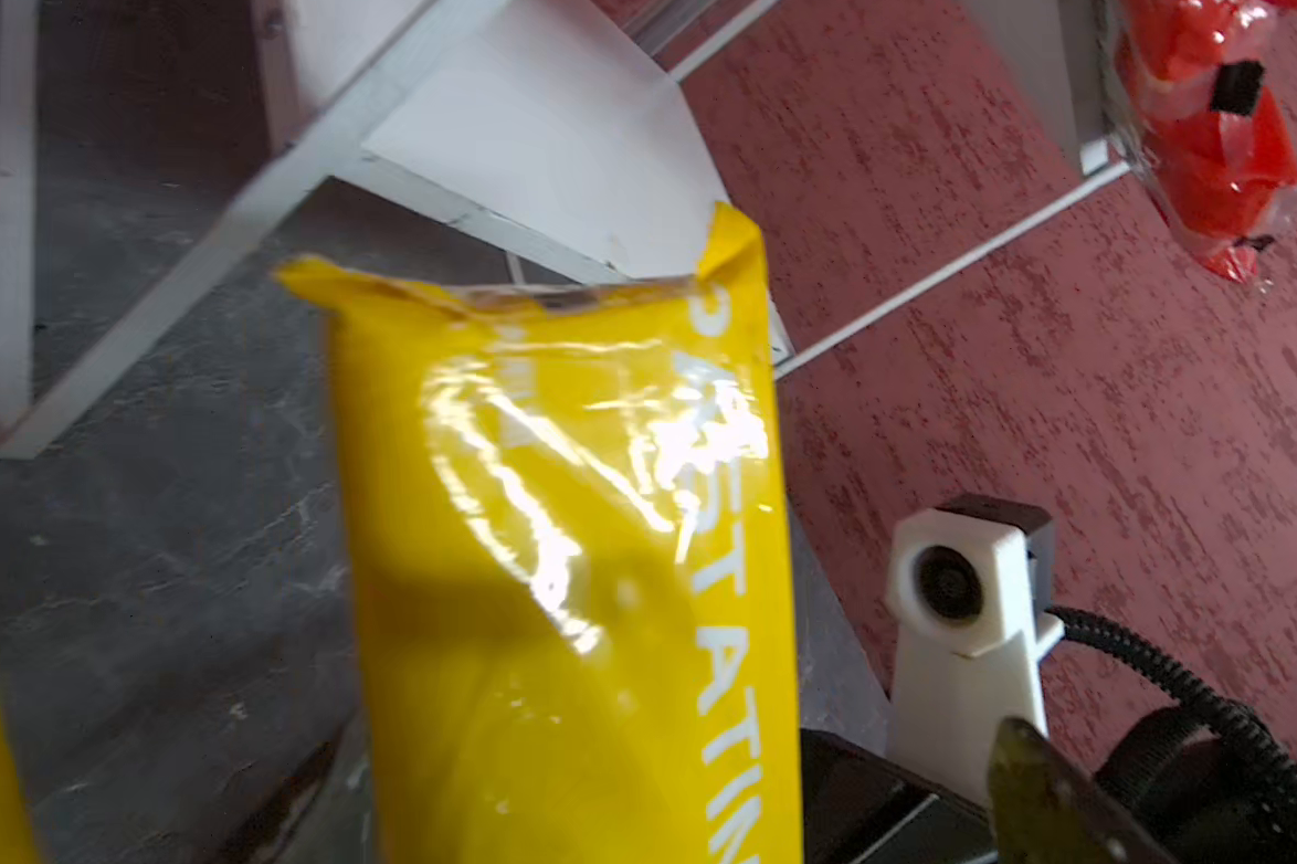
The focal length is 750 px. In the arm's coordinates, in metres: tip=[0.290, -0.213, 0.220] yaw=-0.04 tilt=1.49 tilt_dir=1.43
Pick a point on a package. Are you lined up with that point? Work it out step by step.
Package: pixel (551, 423)
Where the gripper would land, going straight down: (521, 831)
Gap right in the image: about -0.031 m (as if seen from straight overhead; perspective puts the point's pixel right of the landing spot)
Gap up in the image: about 0.033 m
Image right, in the arm's axes = (cos(yaw), sin(yaw)) = (cos(-0.04), sin(-0.04)) = (0.999, -0.040)
Image up, in the arm's axes = (-sin(yaw), cos(yaw)) = (0.040, 0.999)
Move = gap right * image right + gap up * image up = -0.031 * (0.999, -0.040) + 0.033 * (0.040, 0.999) = (-0.030, 0.034) m
Goal = tip + move = (0.290, -0.213) + (-0.030, 0.034) = (0.260, -0.179) m
Distance to move = sqrt((-0.030)^2 + 0.034^2) = 0.045 m
Lined up (within 0.02 m)? 0.045 >= 0.02, so no
